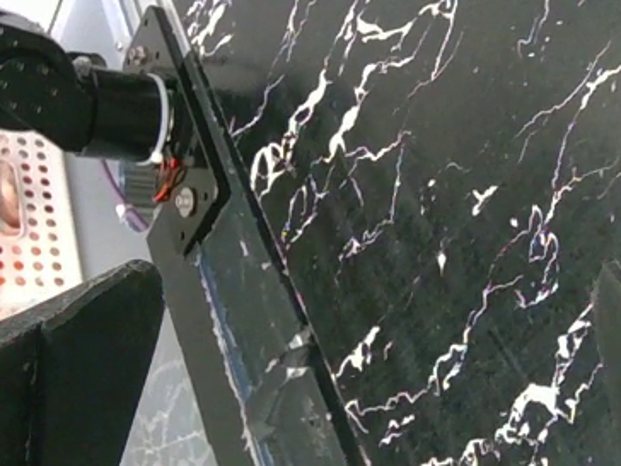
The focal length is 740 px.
whats closer to the camera the surface at <615, 118> or the surface at <152, 33>
=> Going with the surface at <615, 118>.
How much further away from here is the surface at <55, 163> than the surface at <485, 197>? I need it in metres. A rough figure will do.
=> 0.43 m.
Can you measure the surface at <529, 362> to the surface at <152, 33>? I need it in metres. A rough figure will do.
=> I get 0.41 m.
